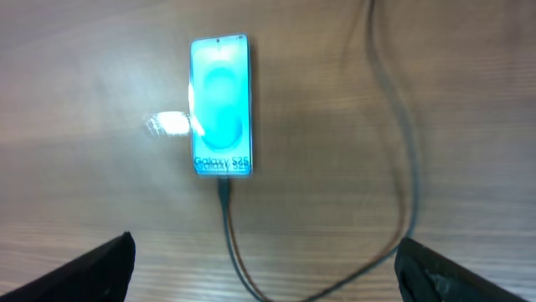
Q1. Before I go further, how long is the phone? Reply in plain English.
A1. I make the phone about 156 millimeters.

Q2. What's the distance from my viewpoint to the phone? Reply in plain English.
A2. Estimated at 306 millimeters.

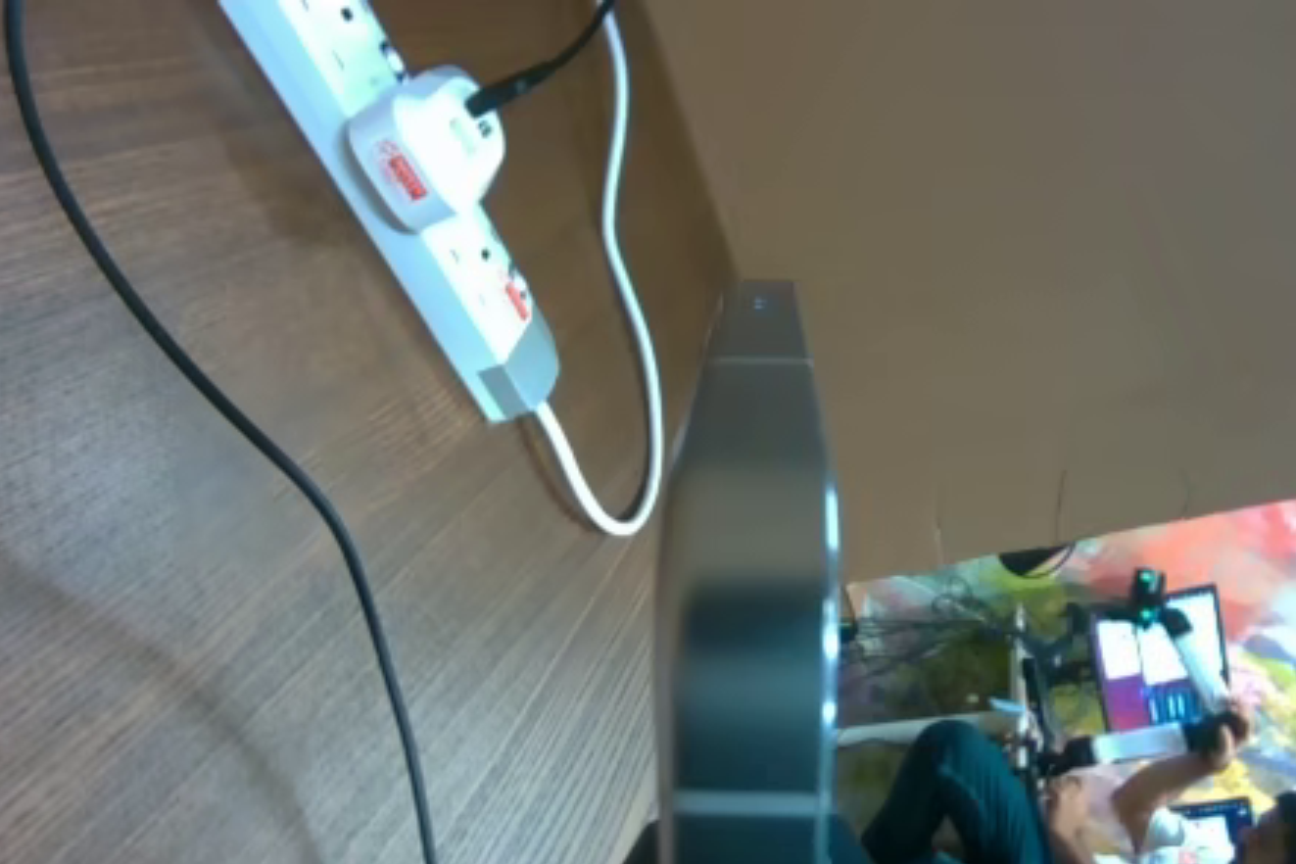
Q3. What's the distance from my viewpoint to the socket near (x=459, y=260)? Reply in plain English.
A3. Estimated at 416 millimeters.

